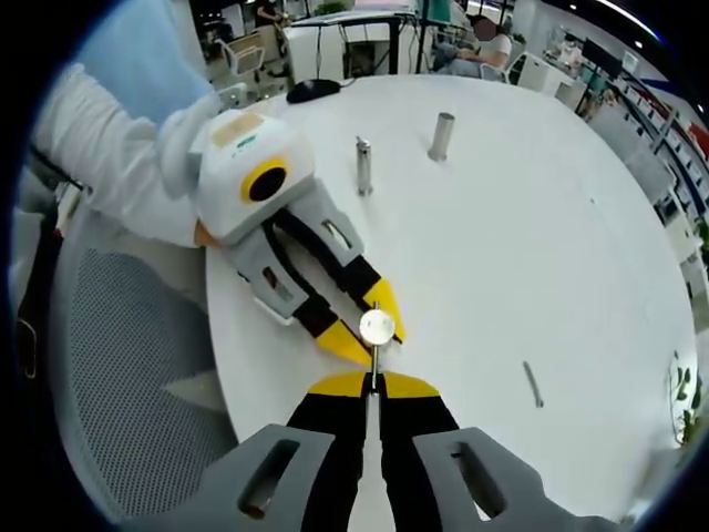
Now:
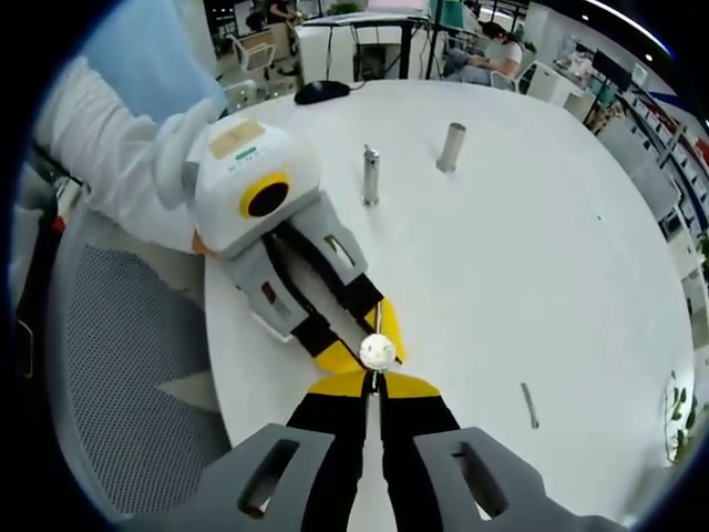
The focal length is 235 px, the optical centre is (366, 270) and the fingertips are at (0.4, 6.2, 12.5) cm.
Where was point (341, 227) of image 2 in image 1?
[337, 212]
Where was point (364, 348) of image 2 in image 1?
[363, 324]
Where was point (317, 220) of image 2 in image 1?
[314, 205]
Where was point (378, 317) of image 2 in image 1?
[376, 296]
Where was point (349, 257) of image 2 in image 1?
[346, 240]
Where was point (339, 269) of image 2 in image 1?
[337, 252]
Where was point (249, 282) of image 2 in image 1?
[251, 267]
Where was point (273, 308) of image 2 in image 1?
[274, 292]
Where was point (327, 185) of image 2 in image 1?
[322, 175]
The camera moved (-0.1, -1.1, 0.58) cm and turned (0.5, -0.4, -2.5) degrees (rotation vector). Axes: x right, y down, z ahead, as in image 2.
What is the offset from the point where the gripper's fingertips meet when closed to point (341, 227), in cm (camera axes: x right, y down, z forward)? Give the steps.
In image 1: (337, 212)
Lens distortion: small
Corrected for the turn = (337, 212) rotated by (-0.5, 0.4, 2.5) degrees = (341, 213)
Parallax in y = 213 − 227 = -14 px
Pixels from centre = 213 − 270 = -57 px
Depth = (focal length × move down − pixels from centre × move ahead) / parallax = (235 × (-1.1) − (-57) × 0.58) / (-14) = (-258.5 − (-33.06)) / (-14) = -225.44 / (-14) = 16.1 cm
Right of the camera = (x − centre x) × depth / focal length = (341 − 366) × 16.1 / 235 = -1.7 cm
Down from the camera = (y − centre y) × depth / focal length = (227 − 270) × 16.1 / 235 = -2.9 cm
From the fingertips = (right, down, depth) − fingertips = (-1.7, -2.9, 16.1) − (0.4, 6.2, 12.5) = (-2.1, -9.1, 3.6) cm
If I closed now, would that point be between the fingertips? no
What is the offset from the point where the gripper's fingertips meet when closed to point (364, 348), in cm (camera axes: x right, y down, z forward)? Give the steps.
In image 1: (363, 324)
Lens distortion: too large to triangulate
Depth by eye ≈ 12.2 cm
Right of the camera ≈ -0.1 cm
Down from the camera ≈ 4.3 cm
From the fingertips = (right, down, depth) − fingertips = (-0.1, 4.3, 12.2) − (0.4, 6.2, 12.5) = (-0.5, -1.9, -0.3) cm
If I closed now, would that point be between the fingertips? no
